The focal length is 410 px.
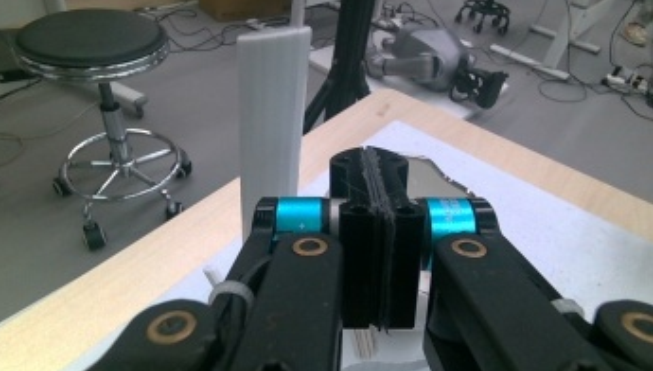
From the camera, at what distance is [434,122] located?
0.628 meters

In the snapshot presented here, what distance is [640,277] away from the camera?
41.1cm

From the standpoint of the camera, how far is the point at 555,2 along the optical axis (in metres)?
3.257

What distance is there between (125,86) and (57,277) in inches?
37.71

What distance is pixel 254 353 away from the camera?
0.052 metres

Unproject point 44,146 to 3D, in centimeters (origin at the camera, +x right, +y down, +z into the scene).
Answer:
(-95.9, -13.3, 139.3)

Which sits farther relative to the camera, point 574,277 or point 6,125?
point 6,125

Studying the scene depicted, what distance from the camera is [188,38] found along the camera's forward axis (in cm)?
214.9

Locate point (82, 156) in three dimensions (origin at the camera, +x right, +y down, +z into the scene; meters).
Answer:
(-0.804, -0.097, 1.351)

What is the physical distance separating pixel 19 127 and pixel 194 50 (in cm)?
88.0

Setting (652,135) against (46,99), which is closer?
(46,99)

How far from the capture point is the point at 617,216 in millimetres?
503

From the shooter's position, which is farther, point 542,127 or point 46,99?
point 542,127

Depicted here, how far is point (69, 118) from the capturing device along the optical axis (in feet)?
5.009

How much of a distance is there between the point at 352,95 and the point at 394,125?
87.8cm

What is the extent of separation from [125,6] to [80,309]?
246.2 centimetres

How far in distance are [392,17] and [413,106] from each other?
2195mm

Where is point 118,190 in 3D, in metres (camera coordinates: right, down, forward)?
(-0.639, 0.014, 1.262)

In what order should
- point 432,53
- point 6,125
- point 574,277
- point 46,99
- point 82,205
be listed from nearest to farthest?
point 574,277 → point 82,205 → point 6,125 → point 46,99 → point 432,53

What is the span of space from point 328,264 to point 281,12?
269.1 centimetres

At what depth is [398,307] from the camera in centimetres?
8.7

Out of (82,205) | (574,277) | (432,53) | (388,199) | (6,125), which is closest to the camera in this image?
(388,199)

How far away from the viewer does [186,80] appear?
1829mm
